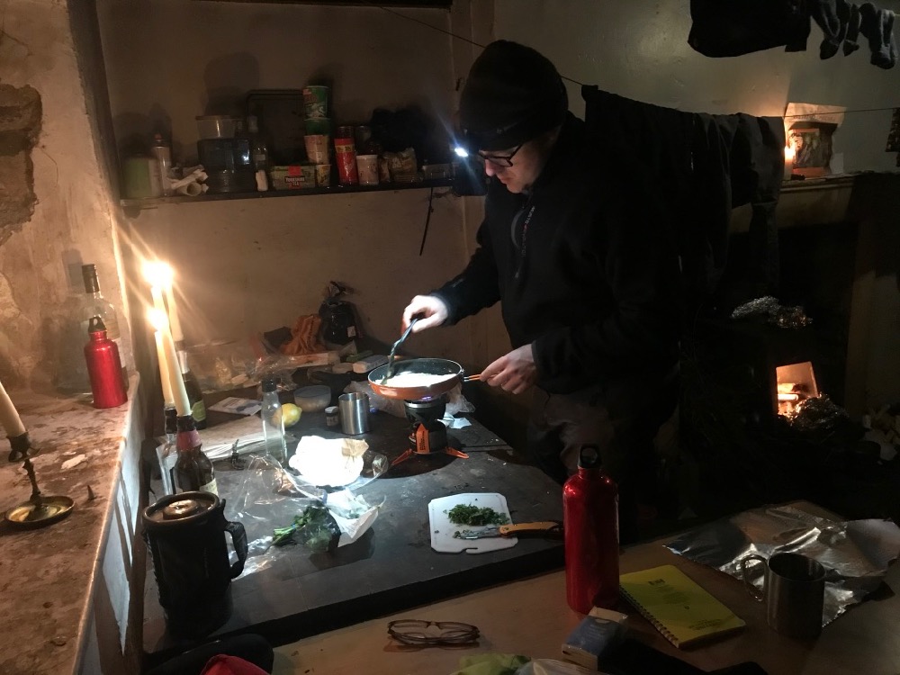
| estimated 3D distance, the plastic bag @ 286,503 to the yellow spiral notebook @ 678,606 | 80 cm. |
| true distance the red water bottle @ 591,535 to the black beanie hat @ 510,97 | 86 cm. |
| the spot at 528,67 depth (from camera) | 172 cm. |
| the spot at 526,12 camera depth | 264 cm. |
